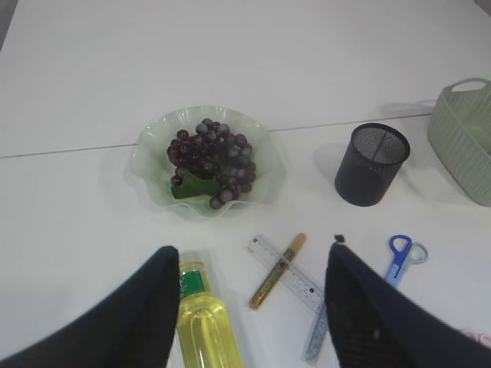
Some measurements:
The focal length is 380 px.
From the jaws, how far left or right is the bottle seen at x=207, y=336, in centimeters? 4.5 cm to the left, more or less.
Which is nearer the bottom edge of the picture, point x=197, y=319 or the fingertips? Point x=197, y=319 is closer to the bottom edge than the fingertips.
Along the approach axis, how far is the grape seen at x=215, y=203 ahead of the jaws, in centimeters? 39.3 cm forward.
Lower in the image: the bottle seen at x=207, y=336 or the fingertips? In the image, the bottle seen at x=207, y=336 appears lower than the fingertips.
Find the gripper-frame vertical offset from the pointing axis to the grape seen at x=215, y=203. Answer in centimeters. You'd move 16.7 cm down.
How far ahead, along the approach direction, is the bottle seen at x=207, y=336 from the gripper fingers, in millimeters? 214 mm ahead.
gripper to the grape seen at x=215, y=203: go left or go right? That's left.
